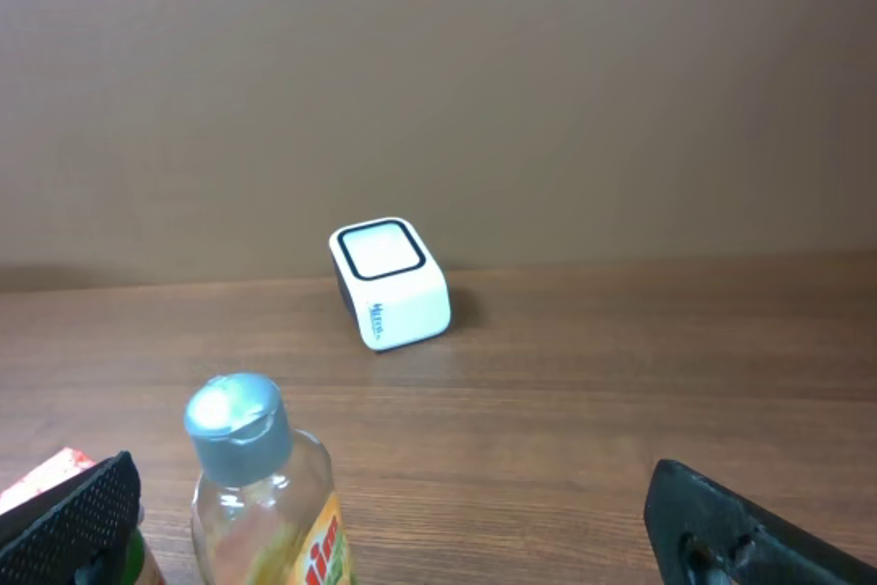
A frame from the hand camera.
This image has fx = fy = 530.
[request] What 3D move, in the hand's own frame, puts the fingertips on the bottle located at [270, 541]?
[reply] left 4.1 cm / down 7.8 cm / forward 5.3 cm
